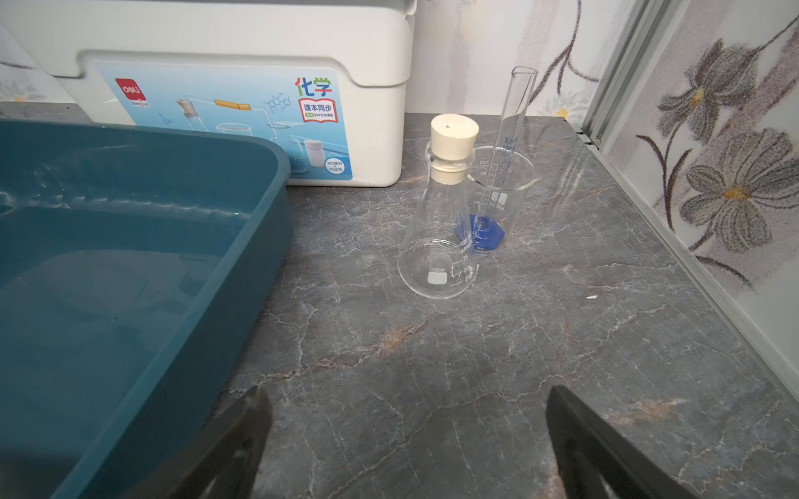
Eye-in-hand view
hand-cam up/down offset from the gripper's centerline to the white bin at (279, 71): Up: 3.9 inches
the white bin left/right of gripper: Left
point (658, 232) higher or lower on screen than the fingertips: Higher
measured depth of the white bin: 7.9 inches
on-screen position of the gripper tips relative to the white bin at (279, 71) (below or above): Below
